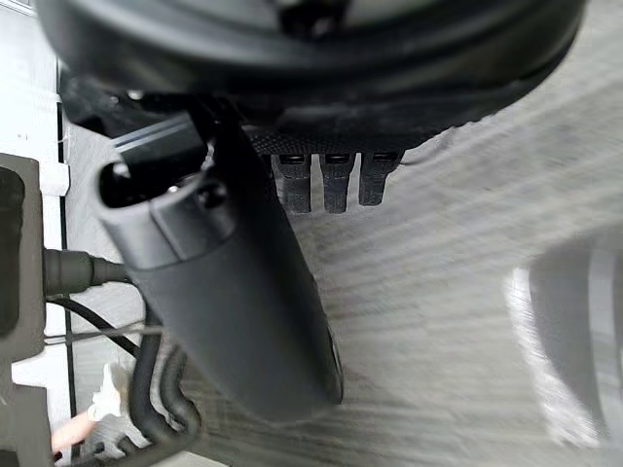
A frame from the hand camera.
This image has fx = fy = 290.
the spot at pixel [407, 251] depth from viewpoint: 62.8 centimeters
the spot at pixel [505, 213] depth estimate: 51.5 centimeters
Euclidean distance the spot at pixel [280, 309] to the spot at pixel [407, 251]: 60.1 centimeters
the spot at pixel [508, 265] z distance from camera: 51.1 centimeters
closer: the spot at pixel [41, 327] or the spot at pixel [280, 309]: The spot at pixel [280, 309]
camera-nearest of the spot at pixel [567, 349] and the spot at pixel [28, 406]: The spot at pixel [28, 406]
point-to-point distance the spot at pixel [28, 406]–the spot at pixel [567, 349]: 76.0 centimeters
